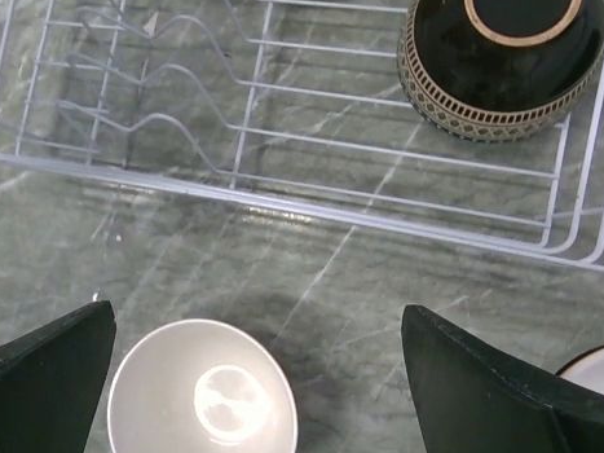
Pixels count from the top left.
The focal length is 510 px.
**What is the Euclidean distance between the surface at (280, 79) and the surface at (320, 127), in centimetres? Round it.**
roughly 5 centimetres

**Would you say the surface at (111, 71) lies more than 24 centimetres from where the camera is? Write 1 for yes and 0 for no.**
1

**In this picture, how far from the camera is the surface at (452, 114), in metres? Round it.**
roughly 0.29 metres

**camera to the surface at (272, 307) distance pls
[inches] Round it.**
roughly 14 inches

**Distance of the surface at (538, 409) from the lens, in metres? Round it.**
roughly 0.08 metres

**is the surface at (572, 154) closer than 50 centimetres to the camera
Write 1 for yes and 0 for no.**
1

